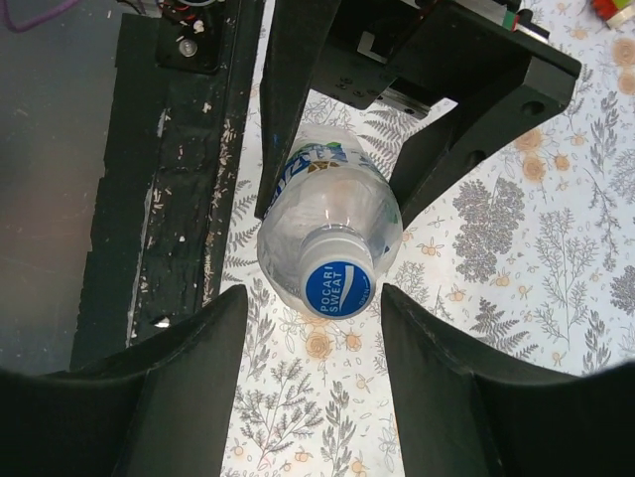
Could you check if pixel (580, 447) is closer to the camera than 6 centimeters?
Yes
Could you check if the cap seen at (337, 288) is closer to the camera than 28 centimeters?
Yes
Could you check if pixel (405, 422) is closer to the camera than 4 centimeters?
No
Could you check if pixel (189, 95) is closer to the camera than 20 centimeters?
No
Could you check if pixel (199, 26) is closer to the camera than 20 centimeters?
No
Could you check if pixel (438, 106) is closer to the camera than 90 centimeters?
Yes
